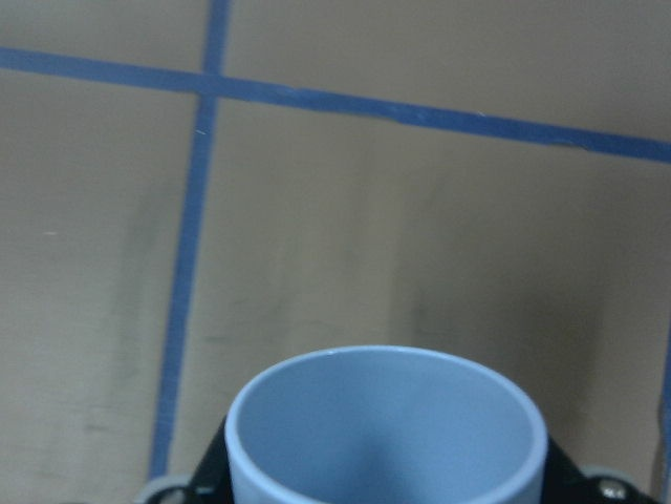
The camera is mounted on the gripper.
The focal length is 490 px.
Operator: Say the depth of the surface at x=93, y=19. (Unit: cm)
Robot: Approximately 23.3 cm
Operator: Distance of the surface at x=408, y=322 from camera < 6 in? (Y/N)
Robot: N
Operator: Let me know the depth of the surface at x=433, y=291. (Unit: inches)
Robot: Approximately 9.2 in
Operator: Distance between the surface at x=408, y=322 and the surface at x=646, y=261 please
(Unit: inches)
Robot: Approximately 4.6 in
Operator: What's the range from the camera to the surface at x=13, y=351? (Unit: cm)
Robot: Approximately 23.3 cm
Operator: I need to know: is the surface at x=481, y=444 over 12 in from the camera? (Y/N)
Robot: N
